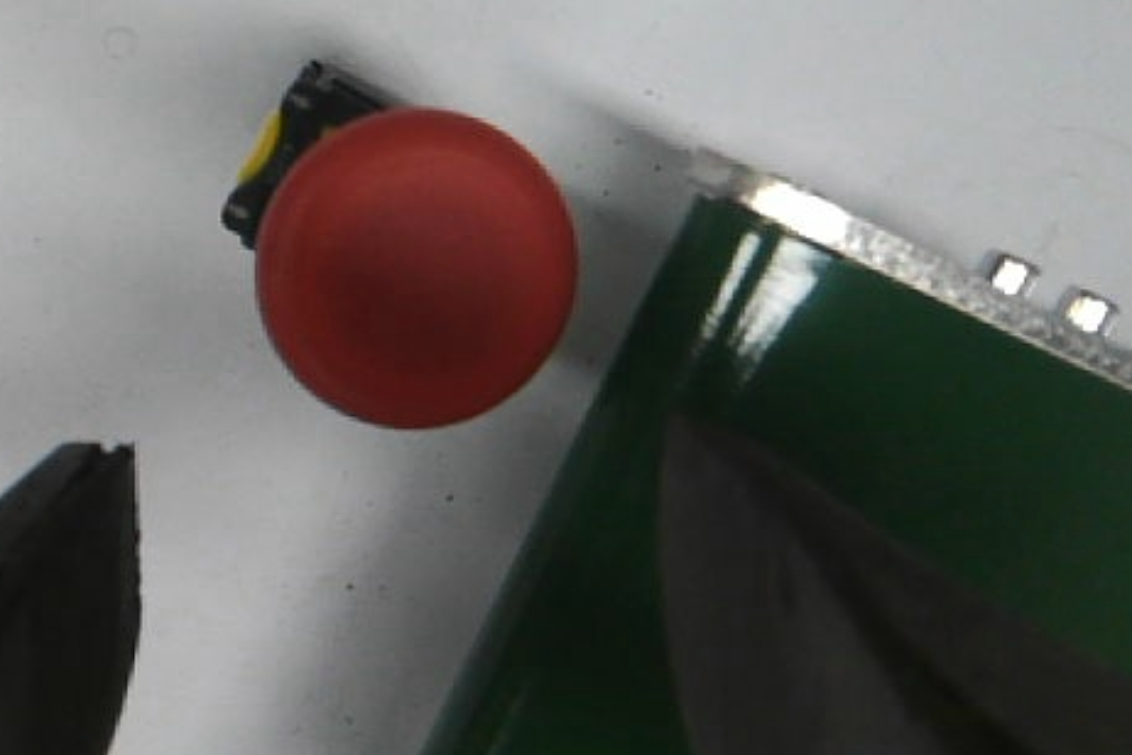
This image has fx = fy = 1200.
Compute the depth of the red button at (420, 263) in camera coordinates. (in centimeters)

14.1 cm

width of the red button at (420, 263)? (in centimeters)

3.8 cm

